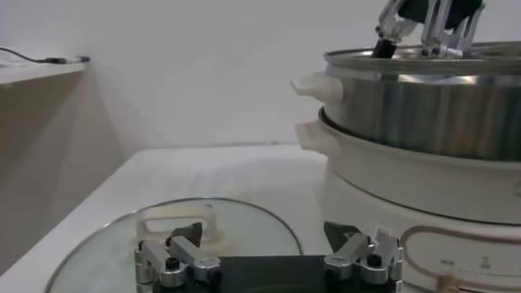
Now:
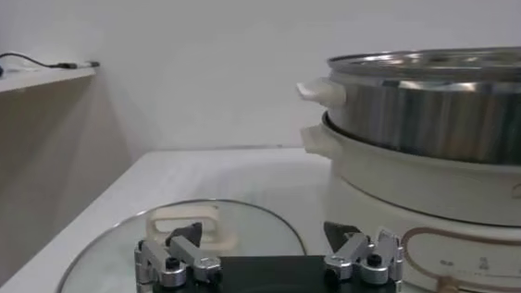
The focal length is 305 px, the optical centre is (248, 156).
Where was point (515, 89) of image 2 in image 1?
[518, 82]
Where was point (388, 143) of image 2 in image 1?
[386, 139]
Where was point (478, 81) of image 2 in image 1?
[479, 74]
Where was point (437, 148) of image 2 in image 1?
[438, 144]
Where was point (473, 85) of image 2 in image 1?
[474, 78]
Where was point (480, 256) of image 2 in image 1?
[482, 255]
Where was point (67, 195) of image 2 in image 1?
[57, 194]
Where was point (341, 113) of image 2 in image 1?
[338, 108]
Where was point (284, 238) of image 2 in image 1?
[280, 237]
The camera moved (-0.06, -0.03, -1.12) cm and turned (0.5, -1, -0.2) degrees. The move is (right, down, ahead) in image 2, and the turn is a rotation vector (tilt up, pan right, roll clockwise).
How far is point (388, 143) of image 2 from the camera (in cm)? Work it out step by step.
Same point in image 1: (386, 139)
Lens distortion: small
Corrected for the turn = (386, 139) rotated by (-0.5, 1, 0.2) degrees = (392, 142)
Parallax in x = 392 - 388 = 4 px, too small to triangulate
Depth by eye ≈ 27.4 cm
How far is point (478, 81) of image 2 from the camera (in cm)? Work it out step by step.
Same point in image 1: (479, 74)
Lens distortion: small
Corrected for the turn = (479, 74) rotated by (-0.5, 1, 0.2) degrees = (487, 77)
Parallax in x = 487 - 478 = 9 px, too small to triangulate
Depth by eye ≈ 21.6 cm
